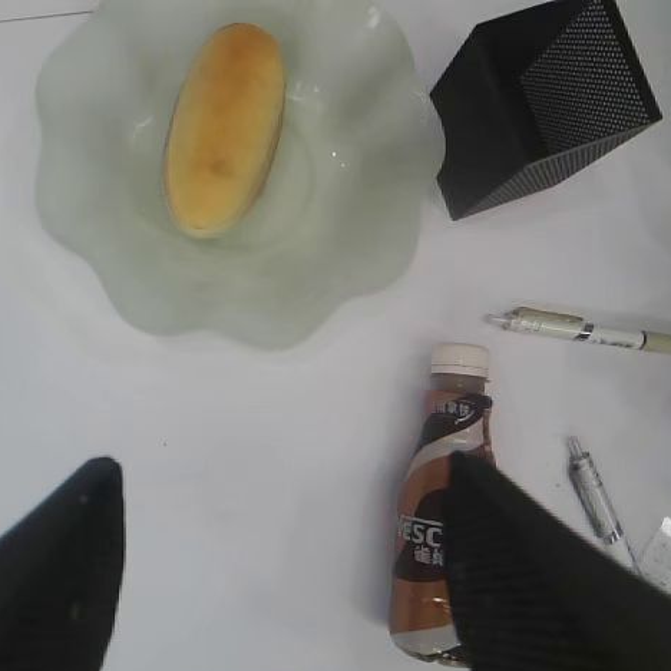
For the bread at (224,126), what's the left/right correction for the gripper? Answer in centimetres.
3cm left, roughly.
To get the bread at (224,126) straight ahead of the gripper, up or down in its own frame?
It's up.
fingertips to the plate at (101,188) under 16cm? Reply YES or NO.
NO
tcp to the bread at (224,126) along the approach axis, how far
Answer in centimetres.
About 27cm along the axis.
